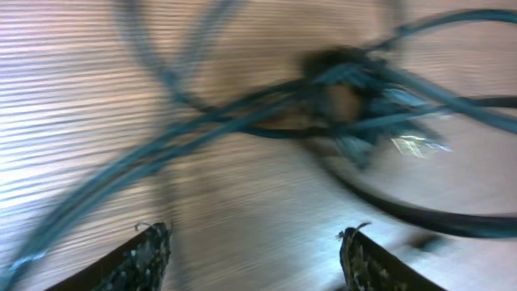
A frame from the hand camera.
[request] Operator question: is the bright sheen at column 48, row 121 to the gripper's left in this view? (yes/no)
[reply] Yes
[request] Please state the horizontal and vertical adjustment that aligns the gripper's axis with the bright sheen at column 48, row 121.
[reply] Move the gripper 3.5 inches left and 1.3 inches up.
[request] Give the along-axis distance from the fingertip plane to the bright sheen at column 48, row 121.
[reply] 1.3 inches or so.
